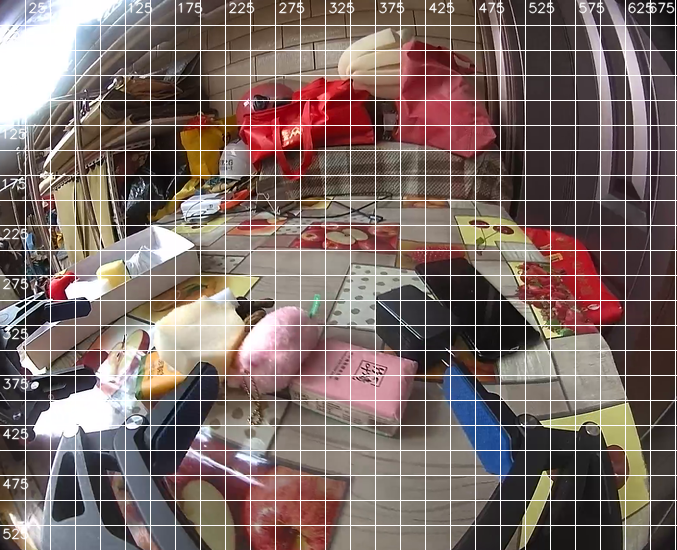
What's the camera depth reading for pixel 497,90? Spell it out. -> Five hundred seventy-two millimetres.
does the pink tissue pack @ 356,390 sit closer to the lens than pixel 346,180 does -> Yes.
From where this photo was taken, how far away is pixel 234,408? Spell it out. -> One hundred sixty-seven millimetres.
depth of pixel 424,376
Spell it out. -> One hundred eighty-seven millimetres.
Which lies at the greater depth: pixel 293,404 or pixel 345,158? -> Pixel 345,158.
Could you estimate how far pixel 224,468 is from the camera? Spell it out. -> One hundred twenty-three millimetres.
